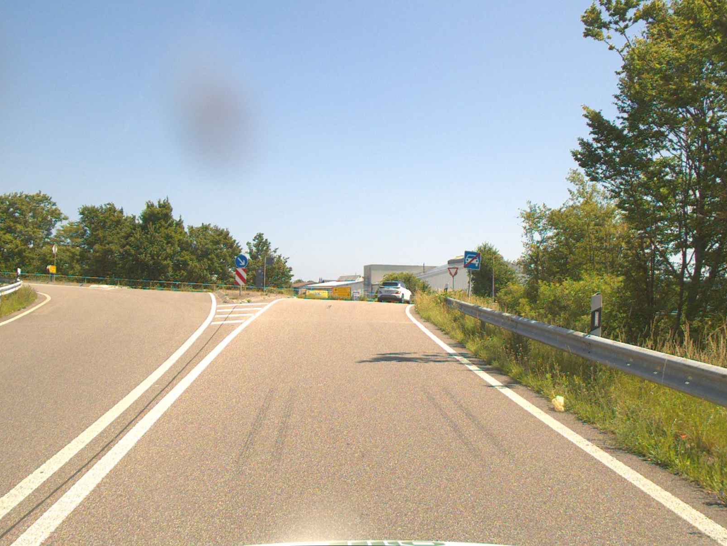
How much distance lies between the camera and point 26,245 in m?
70.6

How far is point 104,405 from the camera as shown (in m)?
8.21

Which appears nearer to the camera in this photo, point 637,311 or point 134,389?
point 134,389

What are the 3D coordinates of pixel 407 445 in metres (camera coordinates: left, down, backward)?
(-0.39, 1.44, -6.45)

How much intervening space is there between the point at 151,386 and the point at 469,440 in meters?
4.60

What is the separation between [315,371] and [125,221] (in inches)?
2639

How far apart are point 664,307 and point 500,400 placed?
12.6 metres

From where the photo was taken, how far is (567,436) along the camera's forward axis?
6883 millimetres

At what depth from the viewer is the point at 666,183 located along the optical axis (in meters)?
19.1

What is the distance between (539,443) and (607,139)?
1373 centimetres

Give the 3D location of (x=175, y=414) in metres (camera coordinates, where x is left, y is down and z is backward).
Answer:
(1.95, 1.40, -7.58)

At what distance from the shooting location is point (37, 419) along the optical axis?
23.9 ft

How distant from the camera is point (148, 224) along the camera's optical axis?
7311 cm

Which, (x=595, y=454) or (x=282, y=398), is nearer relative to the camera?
(x=595, y=454)

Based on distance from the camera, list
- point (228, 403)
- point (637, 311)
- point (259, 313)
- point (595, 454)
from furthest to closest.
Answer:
1. point (259, 313)
2. point (637, 311)
3. point (228, 403)
4. point (595, 454)

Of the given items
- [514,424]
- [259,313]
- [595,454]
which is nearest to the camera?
[595,454]

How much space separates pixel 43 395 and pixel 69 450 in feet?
9.52

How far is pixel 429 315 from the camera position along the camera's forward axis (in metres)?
23.5

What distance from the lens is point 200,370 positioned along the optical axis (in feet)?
35.5

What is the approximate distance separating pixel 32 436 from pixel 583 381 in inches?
239

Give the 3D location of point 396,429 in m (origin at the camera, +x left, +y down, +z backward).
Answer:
(-0.32, 1.45, -7.14)

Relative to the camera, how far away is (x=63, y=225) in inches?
2861

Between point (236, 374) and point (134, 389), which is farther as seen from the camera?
point (236, 374)
